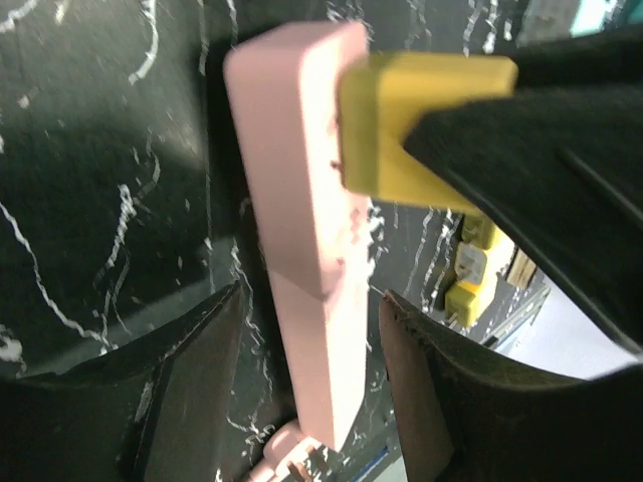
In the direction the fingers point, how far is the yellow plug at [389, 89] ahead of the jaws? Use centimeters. About 1.6 cm
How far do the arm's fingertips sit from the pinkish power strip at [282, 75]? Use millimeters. About 80 mm
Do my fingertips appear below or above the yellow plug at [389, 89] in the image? Below
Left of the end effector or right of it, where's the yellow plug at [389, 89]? Right
